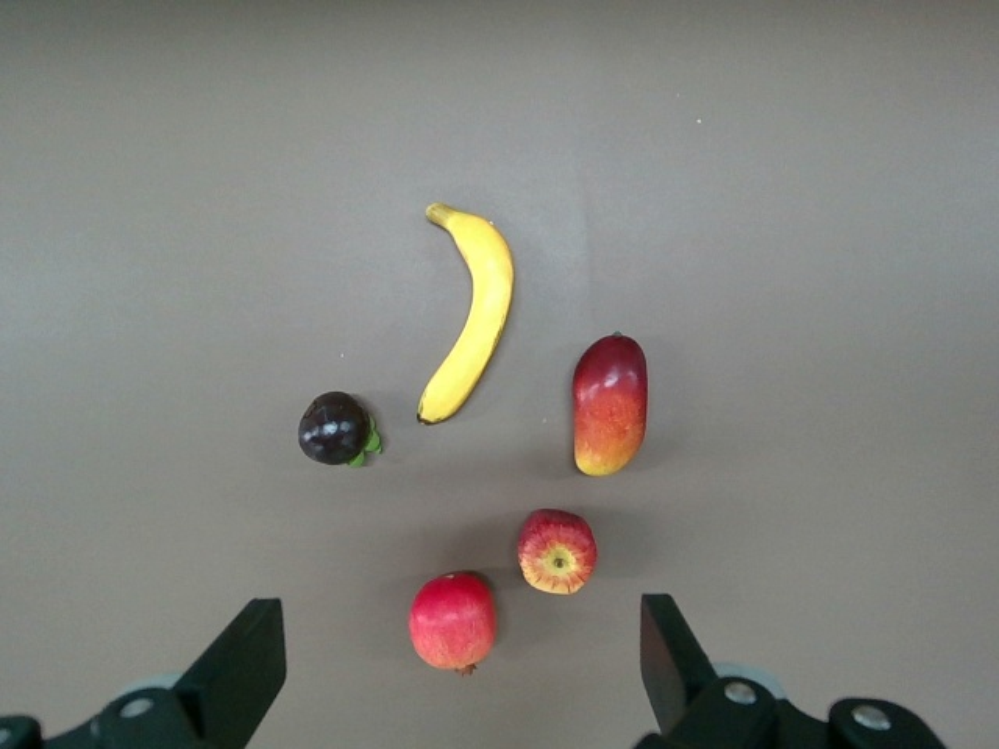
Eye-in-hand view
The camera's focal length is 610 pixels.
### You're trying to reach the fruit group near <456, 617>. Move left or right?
Left

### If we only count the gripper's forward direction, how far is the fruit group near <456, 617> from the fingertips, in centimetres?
~32.6 cm

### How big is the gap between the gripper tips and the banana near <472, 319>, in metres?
~0.363 m

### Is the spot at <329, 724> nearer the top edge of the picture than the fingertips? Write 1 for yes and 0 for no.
0

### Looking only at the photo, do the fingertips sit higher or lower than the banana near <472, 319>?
Lower

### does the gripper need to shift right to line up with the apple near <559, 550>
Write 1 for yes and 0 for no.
1

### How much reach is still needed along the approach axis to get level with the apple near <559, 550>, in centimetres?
~32.7 cm

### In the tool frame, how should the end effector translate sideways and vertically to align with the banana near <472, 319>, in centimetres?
Left: 1.7 cm, up: 8.4 cm

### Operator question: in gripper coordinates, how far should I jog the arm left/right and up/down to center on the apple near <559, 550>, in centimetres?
Right: 5.5 cm, down: 10.6 cm

